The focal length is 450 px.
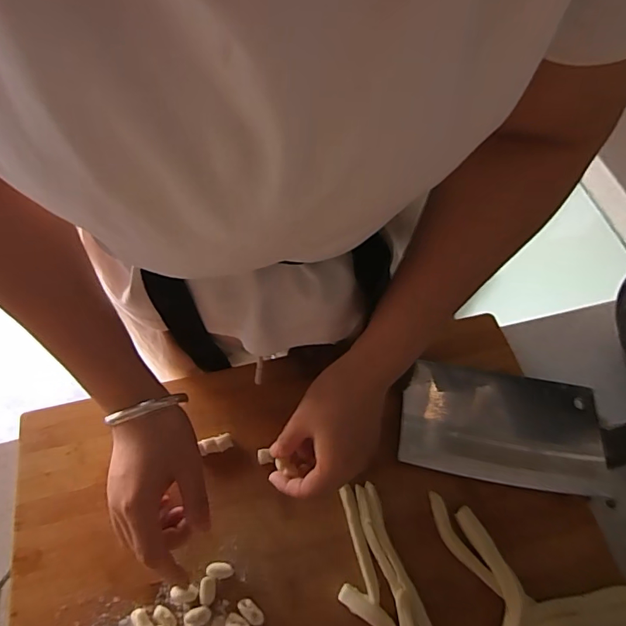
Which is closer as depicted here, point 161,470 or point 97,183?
point 97,183

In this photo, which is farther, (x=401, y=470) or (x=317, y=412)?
(x=401, y=470)

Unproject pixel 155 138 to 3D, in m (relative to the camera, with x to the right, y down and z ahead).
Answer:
(-0.057, -0.063, 0.161)

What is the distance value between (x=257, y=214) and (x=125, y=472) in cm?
21.9

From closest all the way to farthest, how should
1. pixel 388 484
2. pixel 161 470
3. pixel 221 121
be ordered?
pixel 221 121 → pixel 161 470 → pixel 388 484

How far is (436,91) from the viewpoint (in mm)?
164

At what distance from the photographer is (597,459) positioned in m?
0.422

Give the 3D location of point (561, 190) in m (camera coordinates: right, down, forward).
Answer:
(0.154, -0.076, 0.283)

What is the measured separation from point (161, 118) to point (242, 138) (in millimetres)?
28

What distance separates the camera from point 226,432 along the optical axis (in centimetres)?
41.6

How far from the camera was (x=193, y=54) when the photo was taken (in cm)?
13.6

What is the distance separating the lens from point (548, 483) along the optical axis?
39.6cm

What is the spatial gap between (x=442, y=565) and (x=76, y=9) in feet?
1.390

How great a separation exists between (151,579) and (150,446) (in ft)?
0.411

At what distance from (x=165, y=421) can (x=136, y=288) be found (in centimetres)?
10.1

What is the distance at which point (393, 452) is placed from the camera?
0.408 m

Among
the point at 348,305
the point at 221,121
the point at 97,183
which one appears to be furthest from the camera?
the point at 348,305

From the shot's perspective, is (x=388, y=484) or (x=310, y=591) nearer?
(x=310, y=591)

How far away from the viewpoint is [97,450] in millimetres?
403

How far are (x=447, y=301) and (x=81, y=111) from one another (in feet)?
0.818

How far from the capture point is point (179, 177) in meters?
0.176

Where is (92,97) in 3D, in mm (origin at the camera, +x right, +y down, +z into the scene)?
(-72, -70, 146)

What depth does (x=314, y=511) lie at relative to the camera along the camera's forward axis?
0.388 metres
